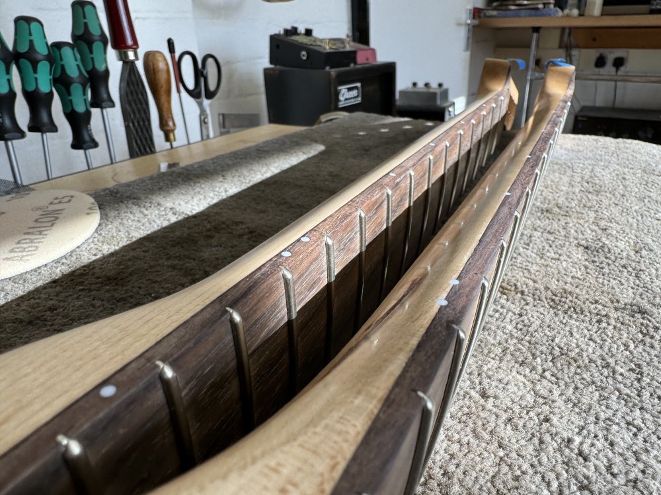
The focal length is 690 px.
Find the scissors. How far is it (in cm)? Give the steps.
Position in the image: (201, 89)
Edges: (194, 53), (208, 138)
Size in the image = √((208 − 194)² + (138 − 53)²) = 86 px
Actual size ≈ 10.0 cm
Depth = focal length × actual size / size in the image = 690 × 10.0 / 86 = 80.2 cm
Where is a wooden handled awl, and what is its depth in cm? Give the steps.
Position in the image: (160, 91)
Edges: (153, 50), (172, 146)
Size in the image = √((172 − 153)² + (146 − 50)²) = 98 px
Actual size ≈ 9.6 cm
Depth = focal length × actual size / size in the image = 690 × 9.6 / 98 = 67.6 cm
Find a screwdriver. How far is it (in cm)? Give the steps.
Position in the image: (35, 78)
Edges: (26, 16), (51, 177)
Size in the image = √((51 − 26)² + (177 − 16)²) = 163 px
Actual size ≈ 13.5 cm
Depth = focal length × actual size / size in the image = 690 × 13.5 / 163 = 57.1 cm
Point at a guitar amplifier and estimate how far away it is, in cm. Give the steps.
Position in the image: (328, 91)
Edges: (266, 96), (394, 86)
Size in the image = √((394 − 266)² + (96 − 86)²) = 128 px
Actual size ≈ 19.1 cm
Depth = focal length × actual size / size in the image = 690 × 19.1 / 128 = 103.0 cm
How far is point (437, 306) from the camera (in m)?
0.33
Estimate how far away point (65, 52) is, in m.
0.58
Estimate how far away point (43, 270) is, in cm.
44.2
